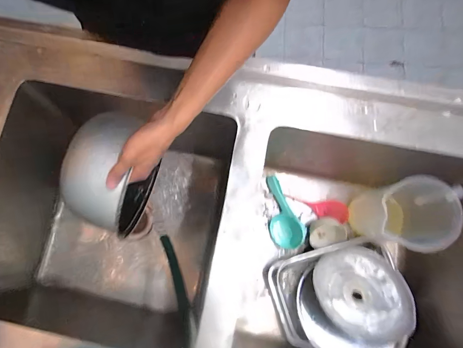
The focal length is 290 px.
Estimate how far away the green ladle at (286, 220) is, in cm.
78.7
